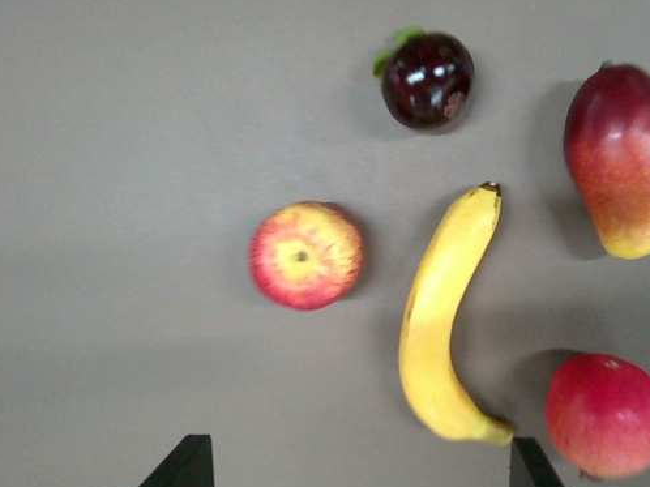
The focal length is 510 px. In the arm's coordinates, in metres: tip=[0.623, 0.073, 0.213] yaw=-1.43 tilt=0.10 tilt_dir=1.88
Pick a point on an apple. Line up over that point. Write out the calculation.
Apple: at (306, 247)
Where the gripper would land: (403, 334)
Error right in the picture ≈ -0.059 m
Error up in the picture ≈ 0.062 m
Picture right, in the arm's axes = (cos(yaw), sin(yaw)) = (cos(-1.43), sin(-1.43)) = (0.140, -0.990)
Picture up, in the arm's axes = (-sin(yaw), cos(yaw)) = (0.990, 0.140)
Move = error right × picture right + error up × picture up = -0.059 × (0.140, -0.990) + 0.062 × (0.990, 0.140) = (0.053, 0.067) m
New position = tip + move = (0.623, 0.073) + (0.053, 0.067) = (0.676, 0.140) m
Length of the move = √(0.053² + 0.067²) = 0.085 m
Lined up already (within 0.02 m)? 0.085 ≥ 0.02, so no
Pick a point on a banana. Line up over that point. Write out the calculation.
Banana: at (439, 400)
Where the gripper would land: (403, 334)
Error right in the picture ≈ 0.023 m
Error up in the picture ≈ -0.049 m
Picture right, in the arm's axes = (cos(yaw), sin(yaw)) = (cos(-1.43), sin(-1.43)) = (0.140, -0.990)
Picture up, in the arm's axes = (-sin(yaw), cos(yaw)) = (0.990, 0.140)
Move = error right × picture right + error up × picture up = 0.023 × (0.140, -0.990) + (-0.049) × (0.990, 0.140) = (-0.045, -0.030) m
New position = tip + move = (0.623, 0.073) + (-0.045, -0.030) = (0.578, 0.043) m
Length of the move = √((-0.045)² + (-0.030)²) = 0.054 m
Lined up already (within 0.02 m)? 0.054 ≥ 0.02, so no
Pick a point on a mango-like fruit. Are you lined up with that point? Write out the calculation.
Mango-like fruit: at (621, 142)
Where the gripper would land: (403, 334)
Error right in the picture ≈ 0.133 m
Error up in the picture ≈ 0.120 m
Picture right, in the arm's axes = (cos(yaw), sin(yaw)) = (cos(-1.43), sin(-1.43)) = (0.140, -0.990)
Picture up, in the arm's axes = (-sin(yaw), cos(yaw)) = (0.990, 0.140)
Move = error right × picture right + error up × picture up = 0.133 × (0.140, -0.990) + 0.120 × (0.990, 0.140) = (0.137, -0.115) m
New position = tip + move = (0.623, 0.073) + (0.137, -0.115) = (0.760, -0.042) m
Length of the move = √(0.137² + (-0.115)²) = 0.179 m
Lined up (within 0.02 m)? 0.179 ≥ 0.02, so no
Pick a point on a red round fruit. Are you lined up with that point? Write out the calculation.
Red round fruit: at (604, 404)
Where the gripper would land: (403, 334)
Error right in the picture ≈ 0.126 m
Error up in the picture ≈ -0.038 m
Picture right, in the arm's axes = (cos(yaw), sin(yaw)) = (cos(-1.43), sin(-1.43)) = (0.140, -0.990)
Picture up, in the arm's axes = (-sin(yaw), cos(yaw)) = (0.990, 0.140)
Move = error right × picture right + error up × picture up = 0.126 × (0.140, -0.990) + (-0.038) × (0.990, 0.140) = (-0.020, -0.130) m
New position = tip + move = (0.623, 0.073) + (-0.020, -0.130) = (0.603, -0.057) m
Length of the move = √((-0.020)² + (-0.130)²) = 0.132 m
Lined up (within 0.02 m)? 0.132 ≥ 0.02, so no
